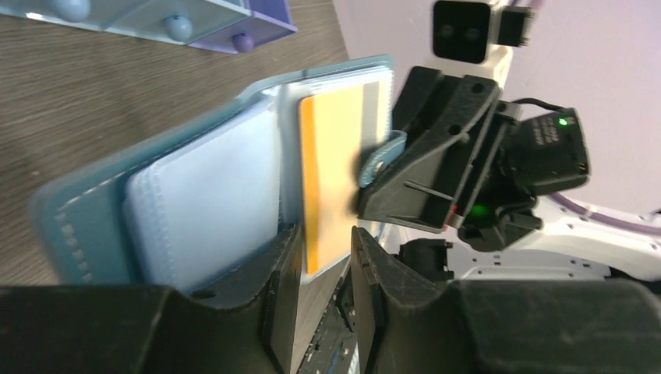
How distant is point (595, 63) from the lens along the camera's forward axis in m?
0.575

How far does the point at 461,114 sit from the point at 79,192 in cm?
18.8

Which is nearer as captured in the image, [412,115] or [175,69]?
[412,115]

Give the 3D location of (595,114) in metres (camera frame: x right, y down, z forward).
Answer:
(0.487, -0.135, 0.611)

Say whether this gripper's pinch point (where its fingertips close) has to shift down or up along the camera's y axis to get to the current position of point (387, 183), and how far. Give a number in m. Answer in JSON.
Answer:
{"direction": "up", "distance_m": 0.021}

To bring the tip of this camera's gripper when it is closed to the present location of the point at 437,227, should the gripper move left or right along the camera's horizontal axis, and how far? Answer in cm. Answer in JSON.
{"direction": "right", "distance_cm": 7.1}

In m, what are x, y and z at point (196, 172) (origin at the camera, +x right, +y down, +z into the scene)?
(-0.038, -0.004, 0.094)

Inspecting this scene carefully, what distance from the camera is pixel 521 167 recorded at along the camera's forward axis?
267 millimetres

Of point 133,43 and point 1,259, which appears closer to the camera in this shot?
point 1,259

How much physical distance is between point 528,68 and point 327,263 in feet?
2.052

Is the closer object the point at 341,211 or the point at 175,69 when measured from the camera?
the point at 341,211

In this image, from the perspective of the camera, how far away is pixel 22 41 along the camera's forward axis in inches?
7.51

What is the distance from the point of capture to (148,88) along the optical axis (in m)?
0.259

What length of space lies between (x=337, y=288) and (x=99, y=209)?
447mm

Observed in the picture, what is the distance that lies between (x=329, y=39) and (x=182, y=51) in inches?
13.99

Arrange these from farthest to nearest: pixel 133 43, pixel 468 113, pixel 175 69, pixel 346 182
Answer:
pixel 175 69 > pixel 133 43 > pixel 468 113 > pixel 346 182

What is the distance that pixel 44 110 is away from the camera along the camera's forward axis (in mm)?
196

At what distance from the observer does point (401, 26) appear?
63.4cm

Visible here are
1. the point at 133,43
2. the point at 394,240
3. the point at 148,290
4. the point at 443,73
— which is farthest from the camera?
the point at 394,240

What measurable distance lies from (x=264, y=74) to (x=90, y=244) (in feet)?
1.160

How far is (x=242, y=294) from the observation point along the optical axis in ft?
0.236

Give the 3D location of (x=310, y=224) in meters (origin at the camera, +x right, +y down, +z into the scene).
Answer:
(-0.008, 0.015, 0.144)

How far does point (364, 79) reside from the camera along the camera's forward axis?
14.1 centimetres

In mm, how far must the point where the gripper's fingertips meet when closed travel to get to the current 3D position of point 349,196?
22

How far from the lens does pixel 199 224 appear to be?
0.100 m

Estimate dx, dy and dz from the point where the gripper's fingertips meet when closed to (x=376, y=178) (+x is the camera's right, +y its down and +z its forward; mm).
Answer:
(27, -23, 21)

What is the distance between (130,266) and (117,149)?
6.89 inches
